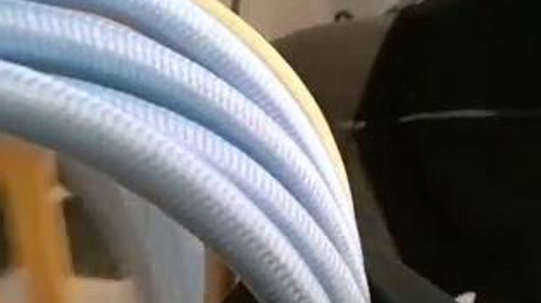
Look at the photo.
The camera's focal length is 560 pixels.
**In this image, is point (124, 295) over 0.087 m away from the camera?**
Yes

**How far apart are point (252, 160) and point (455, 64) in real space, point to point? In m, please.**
0.600 m

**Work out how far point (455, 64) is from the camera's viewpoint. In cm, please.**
62.7 cm

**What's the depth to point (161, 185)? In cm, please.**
6.7 cm

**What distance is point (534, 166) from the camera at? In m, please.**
0.582 m

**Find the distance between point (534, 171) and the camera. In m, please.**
0.582 m

